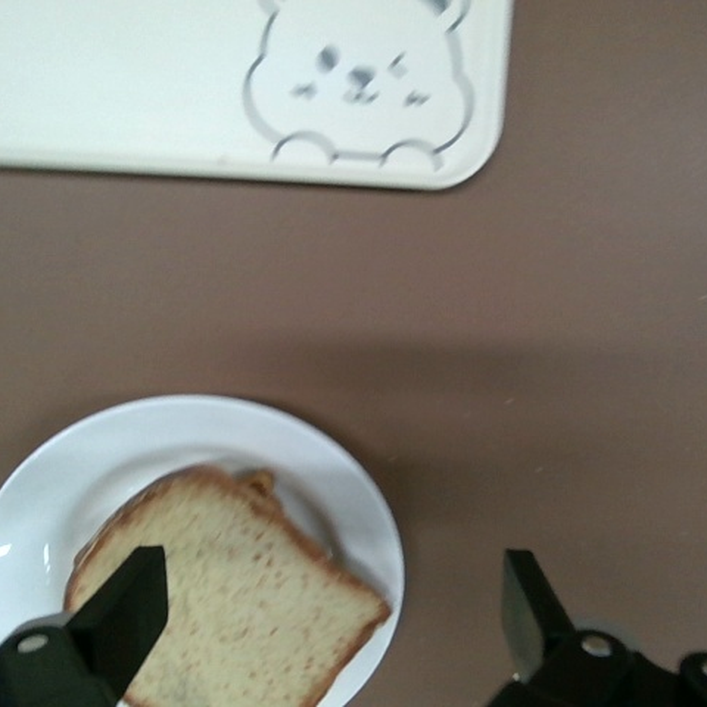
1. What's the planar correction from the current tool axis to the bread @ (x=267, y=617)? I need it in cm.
Move the gripper 4.4cm left and 8.6cm down.
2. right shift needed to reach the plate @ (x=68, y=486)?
nope
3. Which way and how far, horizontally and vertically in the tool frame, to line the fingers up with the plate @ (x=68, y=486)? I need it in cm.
Go 14.9cm left and 2.4cm down.
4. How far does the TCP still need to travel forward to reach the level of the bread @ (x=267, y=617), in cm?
That'd be 11.4cm.
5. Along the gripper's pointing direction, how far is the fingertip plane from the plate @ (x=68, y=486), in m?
Around 0.131m forward.
